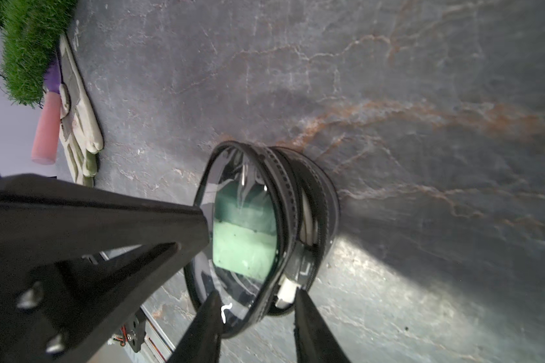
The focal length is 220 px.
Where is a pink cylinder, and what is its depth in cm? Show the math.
Pixel: (47, 132)
Endpoints: (42, 164), (52, 92)
Span in the image = √((52 - 42)² + (164 - 92)²) = 73 px
Real span ≈ 10.6 cm
Distance = focal length · real span / span in the image = 220 · 10.6 / 73 = 31.9 cm
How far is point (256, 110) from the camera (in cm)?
14.1
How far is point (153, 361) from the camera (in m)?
0.303
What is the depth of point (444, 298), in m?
0.099
